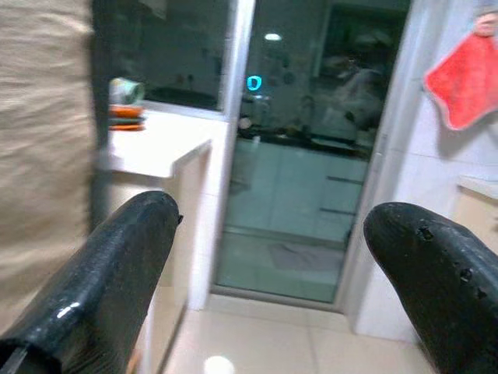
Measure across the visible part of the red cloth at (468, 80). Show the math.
Real size ≈ 21.1 cm
Opposite edges: (451, 53), (489, 112)
Size in pixels = √((489 - 451)² + (112 - 53)²) = 70 px
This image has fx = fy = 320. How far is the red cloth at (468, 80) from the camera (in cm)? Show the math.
Distance = focal length × real size / size in pixels = 320 × 21.1 / 70 = 96.5 cm
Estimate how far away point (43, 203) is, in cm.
36.2
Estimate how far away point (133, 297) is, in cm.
6.9
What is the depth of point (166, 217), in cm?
9.3
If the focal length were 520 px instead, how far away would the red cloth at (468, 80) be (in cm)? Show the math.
Distance = focal length × real size / size in pixels = 520 × 21.1 / 70 = 156.7 cm
